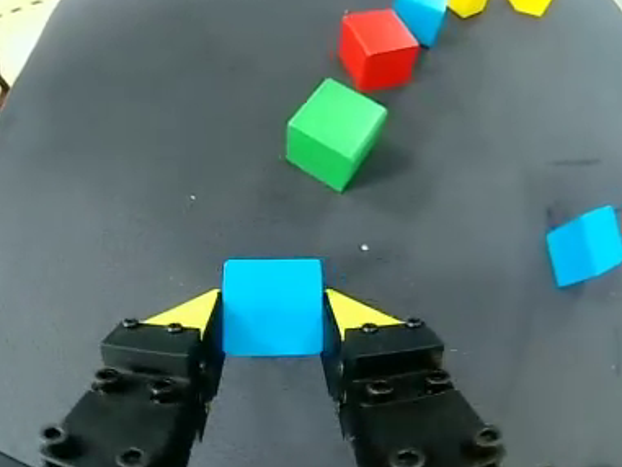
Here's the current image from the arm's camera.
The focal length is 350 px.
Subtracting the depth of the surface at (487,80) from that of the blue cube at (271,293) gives -74 mm.
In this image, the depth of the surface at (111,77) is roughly 159 mm.
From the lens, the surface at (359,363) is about 74 mm away.
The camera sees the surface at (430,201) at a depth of 150 mm.
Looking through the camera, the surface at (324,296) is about 104 mm away.
